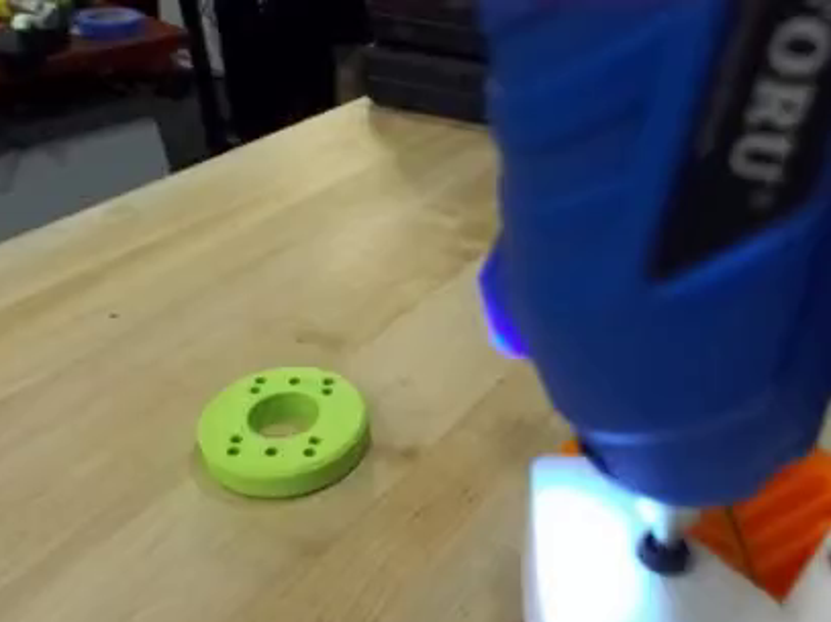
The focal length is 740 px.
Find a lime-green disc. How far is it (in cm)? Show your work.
Position in the image: (284, 425)
Edges: (199, 432), (366, 432)
Size in the image = 366 − 199 = 167 px
Real size ≈ 8.7 cm
Distance = focal length × real size / size in the image = 740 × 8.7 / 167 = 38.6 cm
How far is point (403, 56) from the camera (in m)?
0.800
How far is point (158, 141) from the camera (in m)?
1.569
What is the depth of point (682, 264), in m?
0.097
